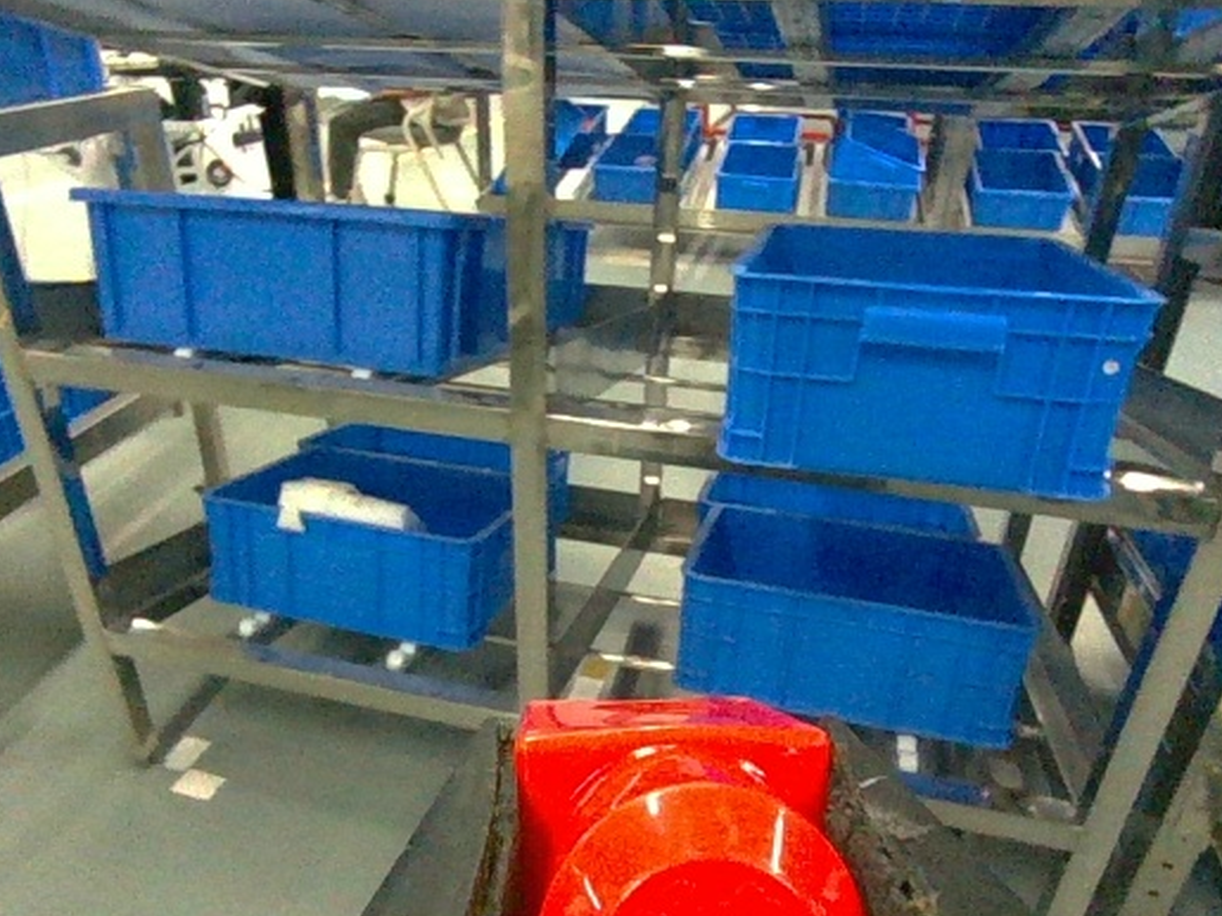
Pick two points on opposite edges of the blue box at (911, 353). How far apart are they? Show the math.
Real size ≈ 30.7 cm
Endpoints: (732, 334), (1128, 376)
Size in pixels = √((1128 − 732)² + (376 − 334)²) = 398 px
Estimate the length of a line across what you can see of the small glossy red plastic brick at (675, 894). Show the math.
Real size ≈ 2.6 cm
Endpoints: (526, 896), (858, 893)
Size in pixels = √((858 − 526)² + (896 − 893)²) = 332 px
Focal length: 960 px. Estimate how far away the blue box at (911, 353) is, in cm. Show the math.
Distance = focal length × real size / size in pixels = 960 × 30.7 / 398 = 74.1 cm
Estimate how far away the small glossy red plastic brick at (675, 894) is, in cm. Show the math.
Distance = focal length × real size / size in pixels = 960 × 2.6 / 332 = 7.5 cm
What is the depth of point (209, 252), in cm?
106.8
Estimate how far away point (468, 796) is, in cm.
8.4
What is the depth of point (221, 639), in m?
1.324
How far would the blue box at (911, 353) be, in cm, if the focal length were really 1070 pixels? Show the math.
Distance = focal length × real size / size in pixels = 1070 × 30.7 / 398 = 82.5 cm
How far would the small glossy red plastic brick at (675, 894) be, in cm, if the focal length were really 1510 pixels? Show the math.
Distance = focal length × real size / size in pixels = 1510 × 2.6 / 332 = 11.8 cm
